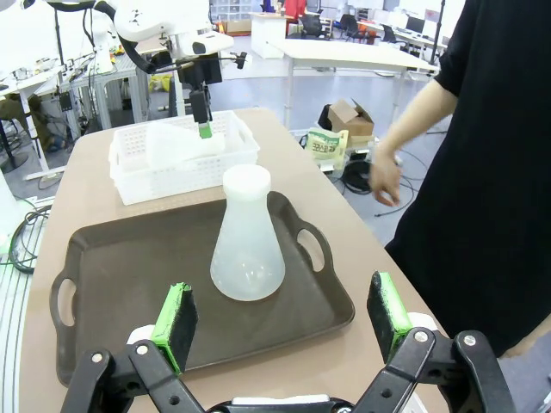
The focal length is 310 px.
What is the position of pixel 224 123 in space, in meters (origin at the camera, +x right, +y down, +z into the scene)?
(-0.124, -0.219, 0.726)

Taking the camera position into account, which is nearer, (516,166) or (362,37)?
(516,166)

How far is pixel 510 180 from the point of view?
12.77 inches

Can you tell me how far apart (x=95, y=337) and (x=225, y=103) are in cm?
317.9

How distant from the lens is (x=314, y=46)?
1940 mm

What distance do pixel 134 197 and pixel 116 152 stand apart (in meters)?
0.12

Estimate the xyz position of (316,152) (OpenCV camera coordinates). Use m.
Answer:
(0.261, -0.400, 1.992)

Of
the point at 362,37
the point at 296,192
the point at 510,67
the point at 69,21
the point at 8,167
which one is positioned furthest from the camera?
the point at 362,37

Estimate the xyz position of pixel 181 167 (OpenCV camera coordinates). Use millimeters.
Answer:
(-170, -85, 542)

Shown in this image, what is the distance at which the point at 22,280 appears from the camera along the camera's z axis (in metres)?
0.55

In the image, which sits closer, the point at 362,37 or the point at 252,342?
the point at 252,342

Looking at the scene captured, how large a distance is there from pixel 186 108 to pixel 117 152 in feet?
7.79

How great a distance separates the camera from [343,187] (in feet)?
6.83

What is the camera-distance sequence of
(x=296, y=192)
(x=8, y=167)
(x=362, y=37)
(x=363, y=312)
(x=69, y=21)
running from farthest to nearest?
(x=362, y=37)
(x=8, y=167)
(x=69, y=21)
(x=296, y=192)
(x=363, y=312)

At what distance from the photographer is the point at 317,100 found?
3510 mm

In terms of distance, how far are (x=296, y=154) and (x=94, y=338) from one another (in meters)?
0.56

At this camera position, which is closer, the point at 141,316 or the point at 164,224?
the point at 141,316

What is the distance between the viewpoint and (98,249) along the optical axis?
45.9 centimetres

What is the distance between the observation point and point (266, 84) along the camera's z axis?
12.438 ft

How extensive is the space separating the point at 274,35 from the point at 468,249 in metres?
5.87

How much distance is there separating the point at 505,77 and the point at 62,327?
2.158ft

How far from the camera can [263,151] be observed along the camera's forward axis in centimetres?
72.4

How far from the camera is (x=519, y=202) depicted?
0.32 m
